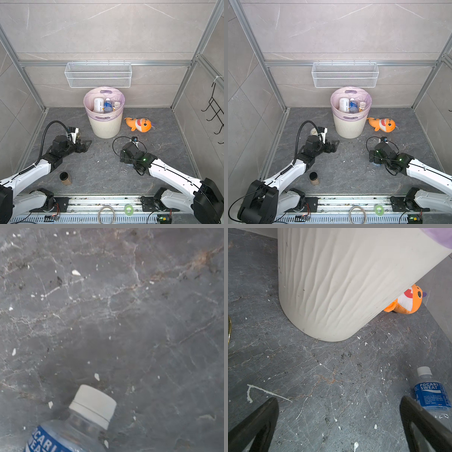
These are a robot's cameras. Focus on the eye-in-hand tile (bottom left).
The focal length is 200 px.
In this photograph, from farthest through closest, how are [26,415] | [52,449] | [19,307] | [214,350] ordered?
[214,350] > [19,307] > [26,415] > [52,449]

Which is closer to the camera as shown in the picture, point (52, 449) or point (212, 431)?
point (52, 449)

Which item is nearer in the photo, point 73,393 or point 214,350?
point 73,393

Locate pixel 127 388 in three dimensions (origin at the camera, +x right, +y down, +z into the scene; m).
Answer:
(0.013, 0.043, 0.202)

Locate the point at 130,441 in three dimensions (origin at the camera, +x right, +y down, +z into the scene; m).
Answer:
(0.015, 0.084, 0.189)

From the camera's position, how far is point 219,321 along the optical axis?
9.37 inches

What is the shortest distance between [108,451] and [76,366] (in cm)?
7.7

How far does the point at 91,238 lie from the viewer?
0.24 metres

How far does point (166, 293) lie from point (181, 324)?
0.03m

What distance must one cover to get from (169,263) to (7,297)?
0.17m

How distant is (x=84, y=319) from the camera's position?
213 millimetres

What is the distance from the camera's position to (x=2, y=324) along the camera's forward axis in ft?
0.64

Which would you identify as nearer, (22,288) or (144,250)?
(22,288)

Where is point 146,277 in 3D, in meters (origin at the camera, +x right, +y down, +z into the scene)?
(0.029, -0.057, 0.238)

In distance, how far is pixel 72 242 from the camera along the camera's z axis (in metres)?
0.24

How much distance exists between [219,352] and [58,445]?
0.17m

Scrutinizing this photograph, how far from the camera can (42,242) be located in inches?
9.03

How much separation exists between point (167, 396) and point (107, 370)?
5.6 cm

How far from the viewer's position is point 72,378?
0.636 ft

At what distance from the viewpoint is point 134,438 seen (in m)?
0.19

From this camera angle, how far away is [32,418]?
0.573 feet

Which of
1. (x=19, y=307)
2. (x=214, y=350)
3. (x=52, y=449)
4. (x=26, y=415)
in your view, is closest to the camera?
(x=52, y=449)
